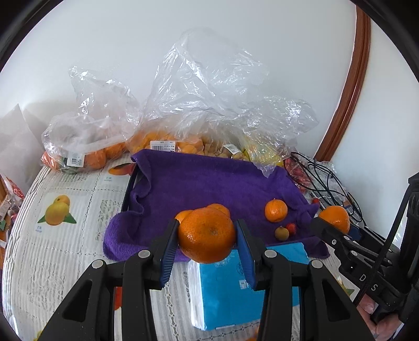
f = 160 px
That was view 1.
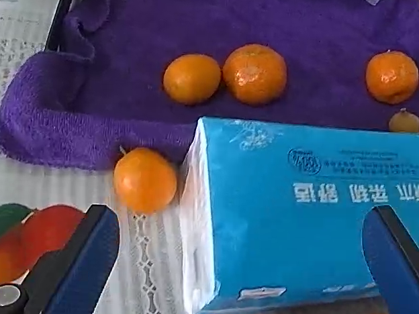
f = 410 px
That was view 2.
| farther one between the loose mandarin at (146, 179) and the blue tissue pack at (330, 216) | The loose mandarin |
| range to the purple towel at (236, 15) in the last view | 34.9 cm |
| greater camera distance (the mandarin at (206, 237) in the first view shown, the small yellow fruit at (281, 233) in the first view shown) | The small yellow fruit |
